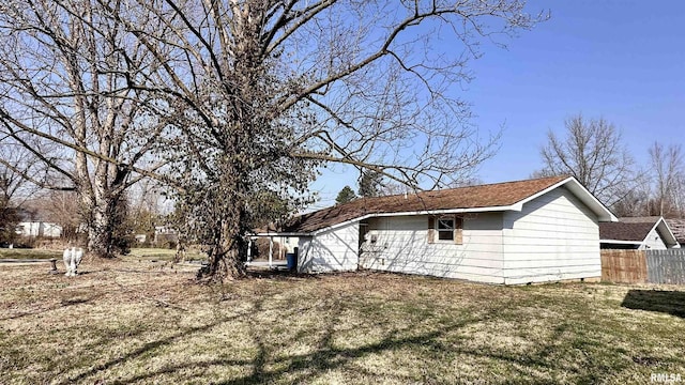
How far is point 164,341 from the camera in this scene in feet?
16.5

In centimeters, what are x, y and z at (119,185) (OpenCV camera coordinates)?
(-1058, -33, 1806)

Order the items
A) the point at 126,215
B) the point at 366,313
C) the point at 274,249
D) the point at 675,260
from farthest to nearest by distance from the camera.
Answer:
the point at 274,249
the point at 126,215
the point at 675,260
the point at 366,313

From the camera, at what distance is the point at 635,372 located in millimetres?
4367

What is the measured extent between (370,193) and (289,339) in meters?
7.74

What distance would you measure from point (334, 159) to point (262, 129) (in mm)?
2194

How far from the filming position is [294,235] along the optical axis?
1575cm

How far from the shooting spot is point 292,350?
4766mm

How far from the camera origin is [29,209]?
41594mm

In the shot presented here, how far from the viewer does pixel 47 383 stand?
366cm

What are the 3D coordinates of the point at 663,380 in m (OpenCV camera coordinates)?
(3.49, 2.04, 4.14)

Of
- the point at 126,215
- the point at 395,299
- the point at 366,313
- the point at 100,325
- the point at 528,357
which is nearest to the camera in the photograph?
the point at 528,357

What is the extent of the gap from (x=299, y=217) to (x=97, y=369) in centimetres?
1509

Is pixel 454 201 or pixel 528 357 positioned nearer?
pixel 528 357

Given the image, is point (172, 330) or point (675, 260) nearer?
point (172, 330)

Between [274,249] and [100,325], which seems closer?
[100,325]

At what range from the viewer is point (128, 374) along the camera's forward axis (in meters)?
3.89

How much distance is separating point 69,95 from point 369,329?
24.8 feet

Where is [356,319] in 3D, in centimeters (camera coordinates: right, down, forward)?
(25, 219, 658)

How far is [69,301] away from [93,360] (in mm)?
4389

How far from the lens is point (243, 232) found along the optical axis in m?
10.4

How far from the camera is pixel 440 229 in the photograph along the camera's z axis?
14.1 m

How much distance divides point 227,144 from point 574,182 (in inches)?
466
